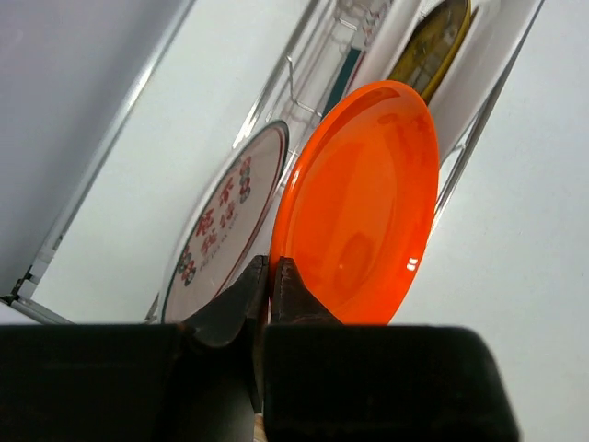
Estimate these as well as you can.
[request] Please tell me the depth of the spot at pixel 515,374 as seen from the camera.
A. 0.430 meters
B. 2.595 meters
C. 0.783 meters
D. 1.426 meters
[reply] A. 0.430 meters
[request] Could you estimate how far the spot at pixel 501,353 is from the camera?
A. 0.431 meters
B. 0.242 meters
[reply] A. 0.431 meters
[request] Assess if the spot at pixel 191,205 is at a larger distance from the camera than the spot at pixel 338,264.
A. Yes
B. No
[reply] A. Yes
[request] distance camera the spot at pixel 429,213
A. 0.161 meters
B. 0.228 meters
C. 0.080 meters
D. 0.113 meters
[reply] B. 0.228 meters
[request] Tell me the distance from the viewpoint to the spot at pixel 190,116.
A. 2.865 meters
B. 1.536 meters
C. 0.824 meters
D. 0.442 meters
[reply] D. 0.442 meters
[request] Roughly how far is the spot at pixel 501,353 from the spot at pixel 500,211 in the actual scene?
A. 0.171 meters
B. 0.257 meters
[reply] A. 0.171 meters
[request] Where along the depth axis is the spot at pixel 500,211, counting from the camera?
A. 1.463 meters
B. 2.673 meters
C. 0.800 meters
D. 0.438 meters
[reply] D. 0.438 meters
